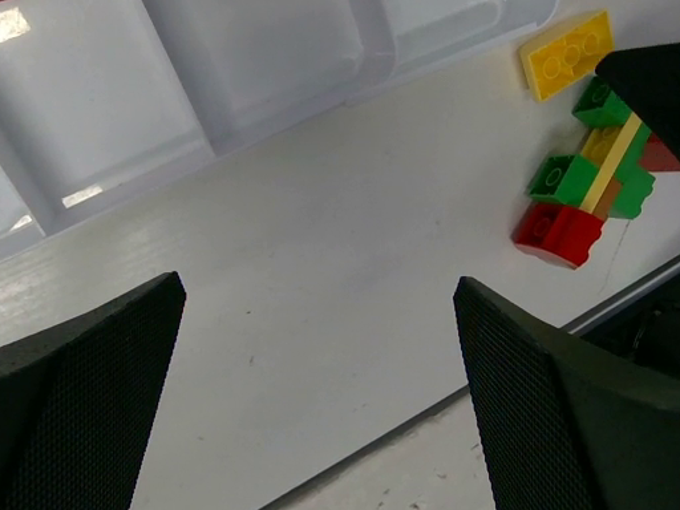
Would you be wrong to say the red lego at (558, 234) is in neither the centre nor the left of the picture?
A: no B: yes
A
If this photo were printed on thin paper, held up to a light and viewed from the back, on which side would the green square brick at (599, 108) be: left or right?
A: left B: right
A
